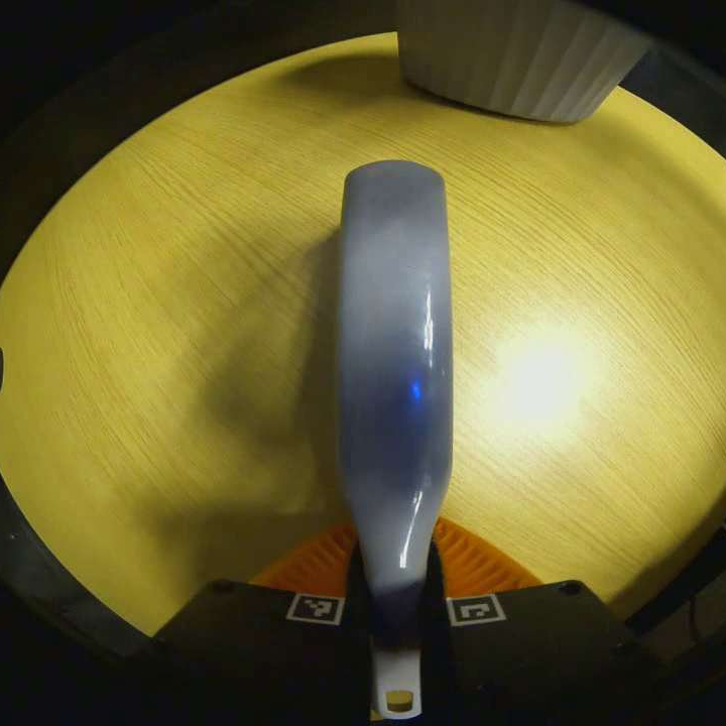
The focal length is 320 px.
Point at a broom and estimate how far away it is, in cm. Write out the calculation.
Pixel: (395, 373)
Edges: (339, 441), (452, 441)
Size in the image = 452 - 339 = 113 px
True size ≈ 3.5 cm
Distance from the camera = focal length · true size / size in the image = 320 · 3.5 / 113 = 9.9 cm
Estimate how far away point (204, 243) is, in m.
0.15
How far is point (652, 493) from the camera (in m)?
0.15
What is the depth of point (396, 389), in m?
0.09
